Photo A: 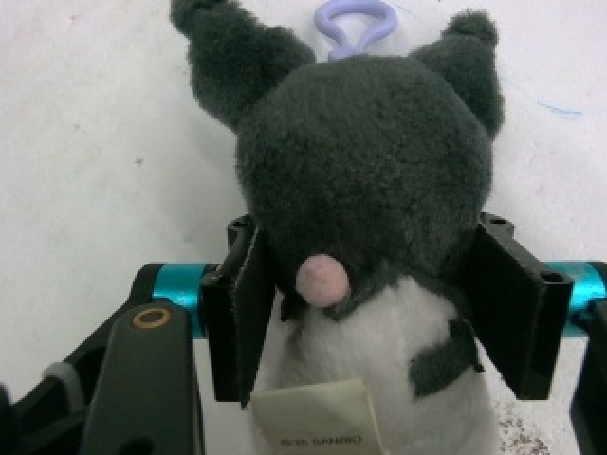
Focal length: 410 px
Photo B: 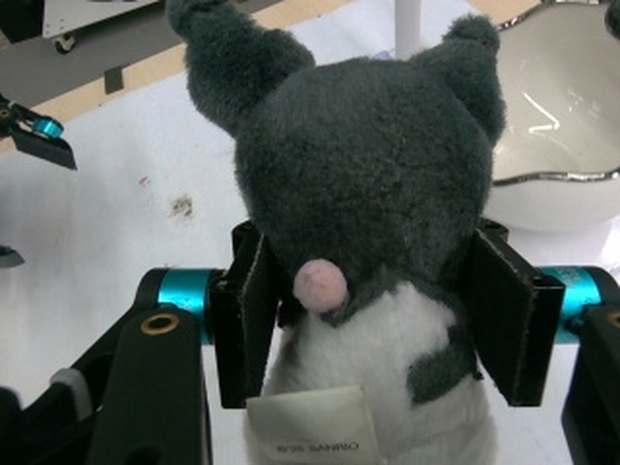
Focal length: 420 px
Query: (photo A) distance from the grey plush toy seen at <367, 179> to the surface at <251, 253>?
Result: 2.8 cm
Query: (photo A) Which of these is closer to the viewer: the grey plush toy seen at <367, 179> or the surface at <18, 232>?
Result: The grey plush toy seen at <367, 179>
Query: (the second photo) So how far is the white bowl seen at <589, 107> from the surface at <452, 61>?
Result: 22.0 cm
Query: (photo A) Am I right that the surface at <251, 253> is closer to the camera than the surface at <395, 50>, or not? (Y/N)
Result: Y
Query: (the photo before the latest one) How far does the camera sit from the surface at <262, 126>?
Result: 8.5 cm
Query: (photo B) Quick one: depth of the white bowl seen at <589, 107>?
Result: 25.4 cm
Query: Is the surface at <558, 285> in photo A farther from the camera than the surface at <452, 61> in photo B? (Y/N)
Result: N
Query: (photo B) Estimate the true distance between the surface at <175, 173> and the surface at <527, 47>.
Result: 27.9 cm
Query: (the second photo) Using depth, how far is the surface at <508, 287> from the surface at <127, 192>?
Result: 34.3 cm
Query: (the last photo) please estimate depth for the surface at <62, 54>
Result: 172.1 cm
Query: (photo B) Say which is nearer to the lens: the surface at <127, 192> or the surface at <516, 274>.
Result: The surface at <516, 274>
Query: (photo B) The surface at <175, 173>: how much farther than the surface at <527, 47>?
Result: 10.4 cm
